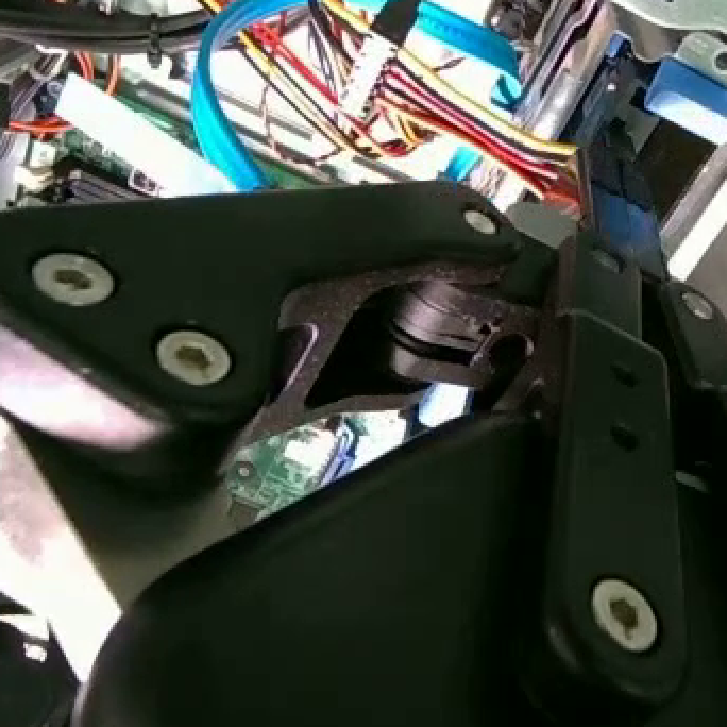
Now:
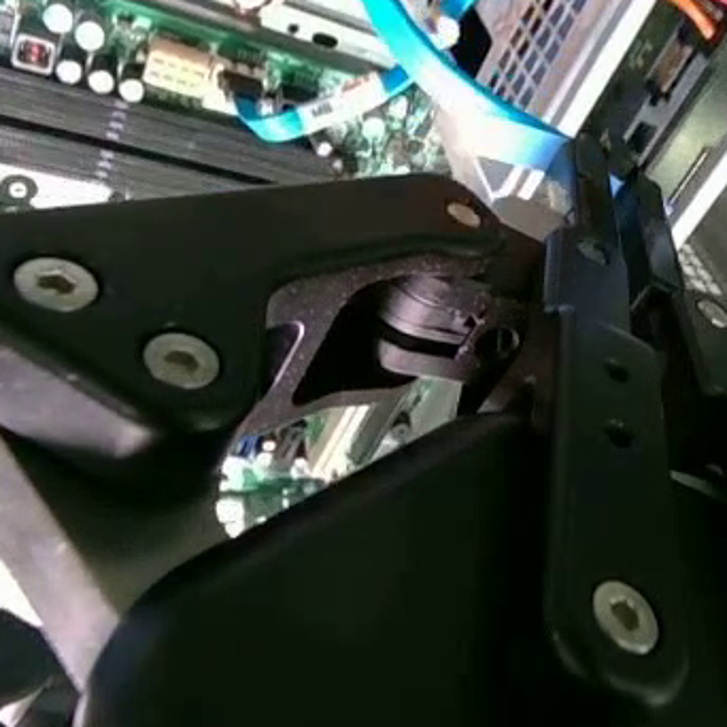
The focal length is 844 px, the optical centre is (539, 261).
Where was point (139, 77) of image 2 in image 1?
hidden
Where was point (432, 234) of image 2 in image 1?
on the gripper
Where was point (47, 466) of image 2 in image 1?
on the gripper
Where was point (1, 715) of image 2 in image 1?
out of view
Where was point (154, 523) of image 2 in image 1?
on the gripper
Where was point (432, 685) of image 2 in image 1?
on the gripper
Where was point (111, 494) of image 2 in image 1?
on the gripper
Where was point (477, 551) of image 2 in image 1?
on the gripper
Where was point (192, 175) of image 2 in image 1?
hidden
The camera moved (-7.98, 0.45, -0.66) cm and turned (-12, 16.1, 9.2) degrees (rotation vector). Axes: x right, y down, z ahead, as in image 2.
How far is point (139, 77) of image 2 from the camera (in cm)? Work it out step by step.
Same point in image 1: hidden, so can't triangulate
Estimated depth ~ 27.2 cm
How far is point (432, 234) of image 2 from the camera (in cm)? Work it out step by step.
Same point in image 1: it moves with the camera, so can't triangulate
Estimated depth ~ 10.4 cm
